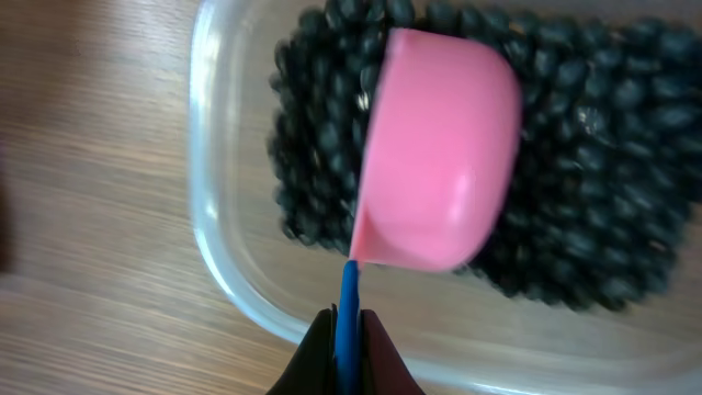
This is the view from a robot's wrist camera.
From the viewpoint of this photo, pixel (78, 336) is 0.223 meters away.
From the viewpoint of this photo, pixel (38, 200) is 0.198 meters away.
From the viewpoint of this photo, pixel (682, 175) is 0.103 meters away.
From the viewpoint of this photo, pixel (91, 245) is 0.201 meters away.
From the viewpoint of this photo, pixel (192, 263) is 0.194 meters away.
